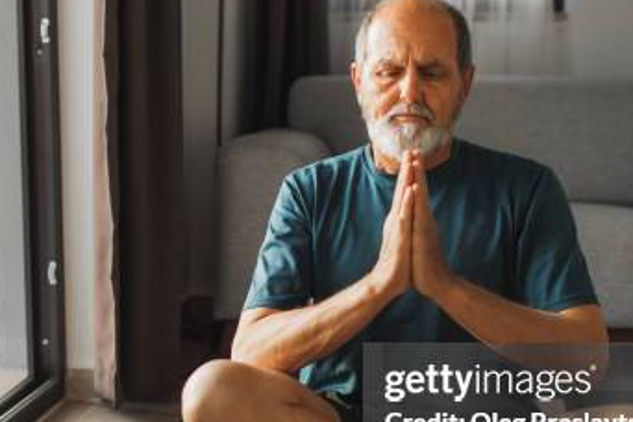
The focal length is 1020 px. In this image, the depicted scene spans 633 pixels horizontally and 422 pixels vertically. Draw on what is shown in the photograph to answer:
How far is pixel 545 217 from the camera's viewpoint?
1603mm

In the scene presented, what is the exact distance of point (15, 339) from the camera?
262cm

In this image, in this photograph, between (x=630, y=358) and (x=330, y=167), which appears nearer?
(x=330, y=167)

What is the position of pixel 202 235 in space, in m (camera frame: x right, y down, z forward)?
(-0.38, 0.08, 3.41)

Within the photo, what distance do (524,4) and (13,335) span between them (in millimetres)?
2230

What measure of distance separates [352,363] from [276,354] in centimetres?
19

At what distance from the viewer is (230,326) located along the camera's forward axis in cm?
296

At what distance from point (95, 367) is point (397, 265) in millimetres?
1444

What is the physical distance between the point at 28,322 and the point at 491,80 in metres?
1.70

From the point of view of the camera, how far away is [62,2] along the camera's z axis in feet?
8.41

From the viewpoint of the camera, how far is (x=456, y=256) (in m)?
1.62

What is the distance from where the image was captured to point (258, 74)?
380cm

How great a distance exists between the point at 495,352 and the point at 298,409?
34cm

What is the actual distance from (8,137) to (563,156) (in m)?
1.75

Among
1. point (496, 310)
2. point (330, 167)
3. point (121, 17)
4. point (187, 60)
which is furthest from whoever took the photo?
point (187, 60)

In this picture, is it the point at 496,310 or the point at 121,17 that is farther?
the point at 121,17

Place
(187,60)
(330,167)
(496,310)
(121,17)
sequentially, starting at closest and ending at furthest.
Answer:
(496,310) → (330,167) → (121,17) → (187,60)

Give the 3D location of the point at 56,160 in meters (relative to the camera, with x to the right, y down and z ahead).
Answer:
(-0.67, -0.13, 2.60)

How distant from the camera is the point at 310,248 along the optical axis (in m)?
1.65

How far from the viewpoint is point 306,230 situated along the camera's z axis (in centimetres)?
165

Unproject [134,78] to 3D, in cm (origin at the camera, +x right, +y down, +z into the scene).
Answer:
(-46, -33, 255)

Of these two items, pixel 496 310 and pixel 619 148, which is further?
pixel 619 148

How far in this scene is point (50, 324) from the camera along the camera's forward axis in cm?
262
